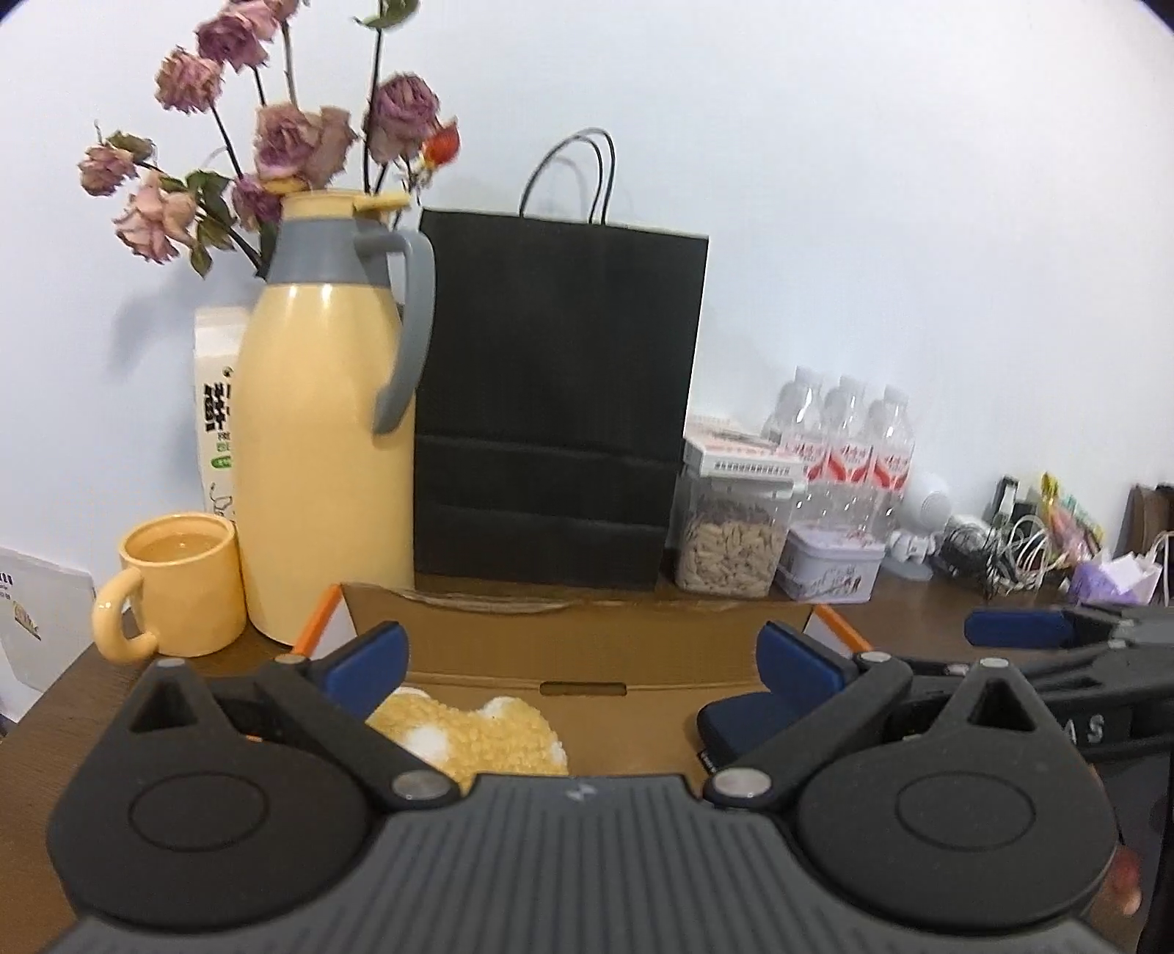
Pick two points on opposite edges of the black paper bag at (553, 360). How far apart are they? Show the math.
Real span ~ 32.7 cm
Opposite edges: (536, 581), (565, 222)
Apparent span = sqrt((565 - 536)**2 + (581 - 222)**2) = 360 px
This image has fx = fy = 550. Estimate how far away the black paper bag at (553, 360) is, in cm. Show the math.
Depth = focal length * real span / apparent span = 550 * 32.7 / 360 = 50.0 cm
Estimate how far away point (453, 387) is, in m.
0.465
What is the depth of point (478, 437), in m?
0.479
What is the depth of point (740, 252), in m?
0.549
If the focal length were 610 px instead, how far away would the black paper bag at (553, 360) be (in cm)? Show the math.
Depth = focal length * real span / apparent span = 610 * 32.7 / 360 = 55.4 cm
